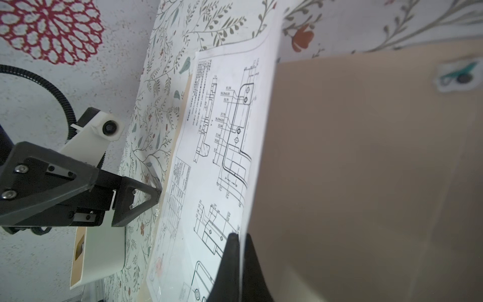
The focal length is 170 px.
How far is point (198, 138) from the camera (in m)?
0.186
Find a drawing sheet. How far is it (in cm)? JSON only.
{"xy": [217, 154], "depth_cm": 16.0}
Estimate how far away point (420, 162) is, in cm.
6.8
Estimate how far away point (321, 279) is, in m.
0.090
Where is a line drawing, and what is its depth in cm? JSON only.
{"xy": [203, 147], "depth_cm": 17.6}
